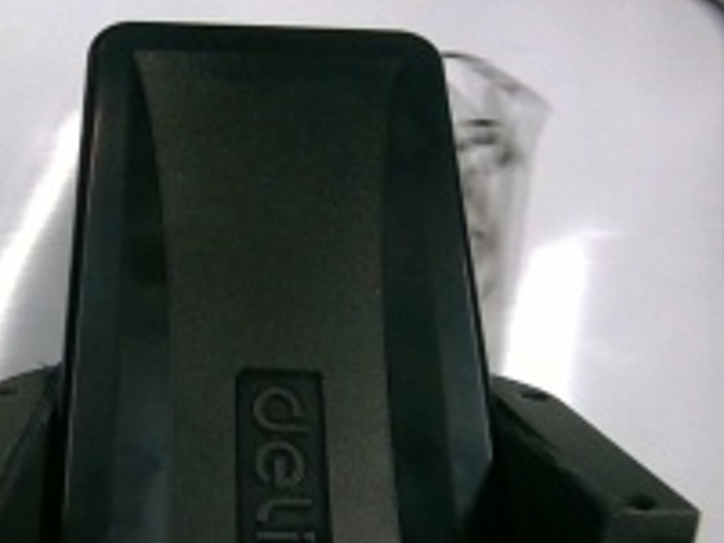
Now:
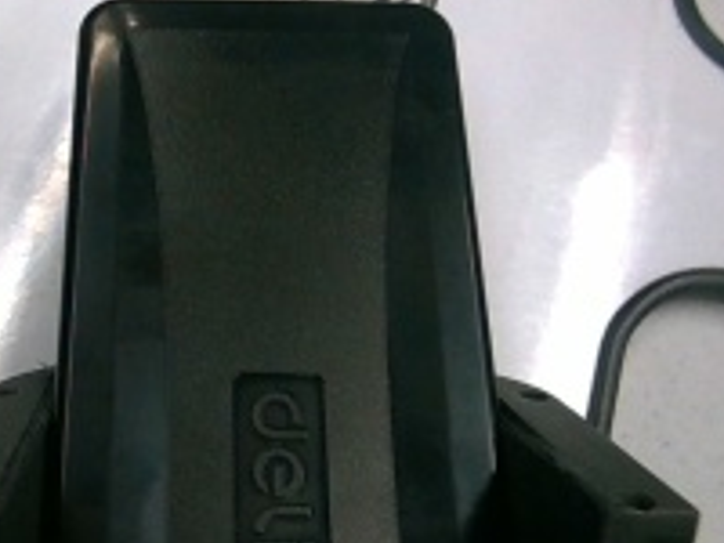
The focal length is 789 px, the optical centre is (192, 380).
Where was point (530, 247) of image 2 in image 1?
out of view
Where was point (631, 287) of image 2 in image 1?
out of view
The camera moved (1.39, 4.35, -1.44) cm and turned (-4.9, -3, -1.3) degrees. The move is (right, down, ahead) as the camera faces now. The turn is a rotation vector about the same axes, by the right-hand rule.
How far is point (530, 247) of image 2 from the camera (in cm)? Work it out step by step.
Same point in image 1: out of view, so can't triangulate
Depth by eye ≈ 12.5 cm
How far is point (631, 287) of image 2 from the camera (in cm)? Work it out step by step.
Same point in image 1: out of view, so can't triangulate
Depth by eye ≈ 12.3 cm
